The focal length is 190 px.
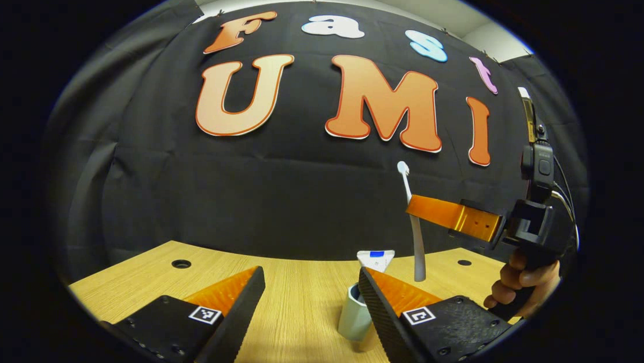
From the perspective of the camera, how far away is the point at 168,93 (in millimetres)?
403

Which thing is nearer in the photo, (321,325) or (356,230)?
(321,325)

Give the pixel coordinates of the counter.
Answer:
(291, 336)

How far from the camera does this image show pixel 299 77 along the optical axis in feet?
1.47

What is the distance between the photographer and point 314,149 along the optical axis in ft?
1.57

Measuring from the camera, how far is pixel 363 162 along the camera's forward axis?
0.49 metres

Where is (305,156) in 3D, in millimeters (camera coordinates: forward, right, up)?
(479, -43, 75)

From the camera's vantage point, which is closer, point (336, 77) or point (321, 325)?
point (321, 325)

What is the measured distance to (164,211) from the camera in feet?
1.50

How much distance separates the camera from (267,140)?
465 millimetres

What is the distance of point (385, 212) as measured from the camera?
1.701ft

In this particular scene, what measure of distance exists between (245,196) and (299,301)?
0.34 meters

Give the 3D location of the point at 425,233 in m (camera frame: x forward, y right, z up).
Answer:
(0.548, 0.362, -0.197)

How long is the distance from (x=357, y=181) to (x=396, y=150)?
0.16 metres

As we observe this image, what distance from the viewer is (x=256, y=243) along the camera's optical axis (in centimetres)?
49.9

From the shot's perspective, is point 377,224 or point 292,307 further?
point 377,224

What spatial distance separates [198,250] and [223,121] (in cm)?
45.2

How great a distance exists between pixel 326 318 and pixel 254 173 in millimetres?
425
